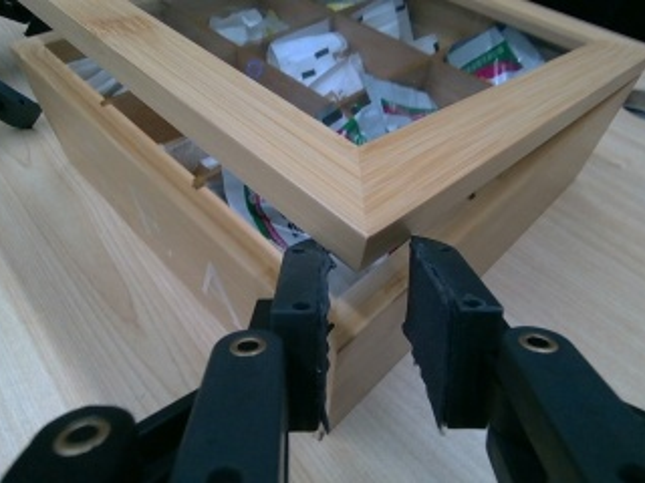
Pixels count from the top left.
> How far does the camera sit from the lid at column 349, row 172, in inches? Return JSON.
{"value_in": 4.0}
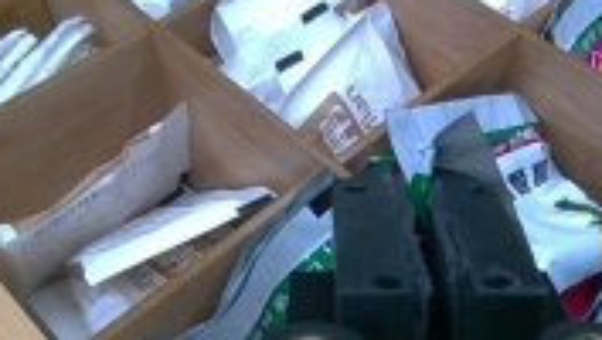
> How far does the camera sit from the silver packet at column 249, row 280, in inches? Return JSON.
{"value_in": 5.9}
